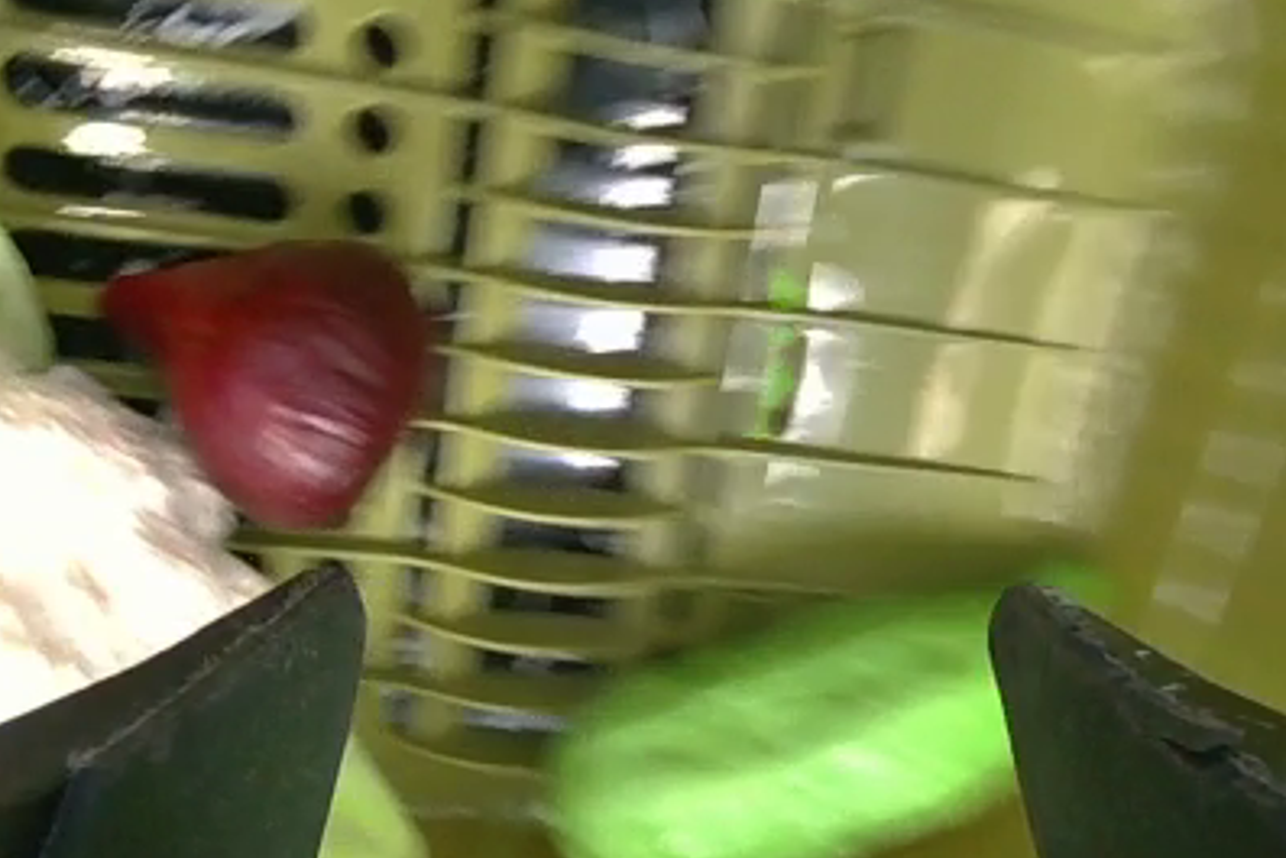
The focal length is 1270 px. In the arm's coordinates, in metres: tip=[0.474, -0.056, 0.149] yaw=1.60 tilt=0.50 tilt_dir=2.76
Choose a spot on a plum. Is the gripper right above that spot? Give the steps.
Plum: pixel (273, 373)
Where the gripper would land: (555, 292)
Gap right in the picture ≈ -0.052 m
Gap up in the picture ≈ 0.004 m
Picture right, in the arm's axes = (cos(yaw), sin(yaw)) = (cos(1.60), sin(1.60)) = (-0.029, 1.000)
Picture up, in the arm's axes = (-sin(yaw), cos(yaw)) = (-1.000, -0.029)
Move = gap right * picture right + gap up * picture up = -0.052 * (-0.029, 1.000) + 0.004 * (-1.000, -0.029) = (-0.002, -0.052) m
New position = tip + move = (0.474, -0.056) + (-0.002, -0.052) = (0.472, -0.108) m
Length of the move = sqrt((-0.002)^2 + (-0.052)^2) = 0.052 m
Lined up (within 0.02 m)? 0.052 >= 0.02, so no
